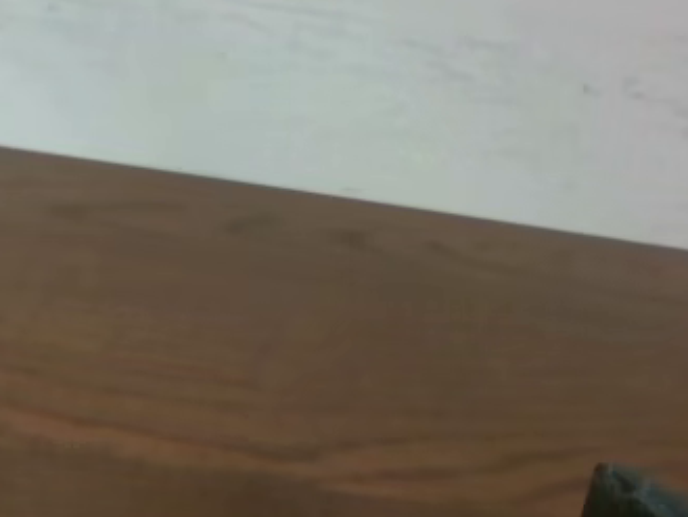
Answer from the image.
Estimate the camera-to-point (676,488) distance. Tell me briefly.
It's 38.3 cm away.
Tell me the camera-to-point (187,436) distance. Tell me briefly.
Depth: 32.7 cm.
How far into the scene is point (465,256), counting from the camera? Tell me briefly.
Roughly 57.2 cm.
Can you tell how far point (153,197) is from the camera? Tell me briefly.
54.3 cm.
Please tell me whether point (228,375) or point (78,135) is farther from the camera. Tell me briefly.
It would be point (78,135).
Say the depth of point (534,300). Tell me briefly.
The depth is 53.3 cm.
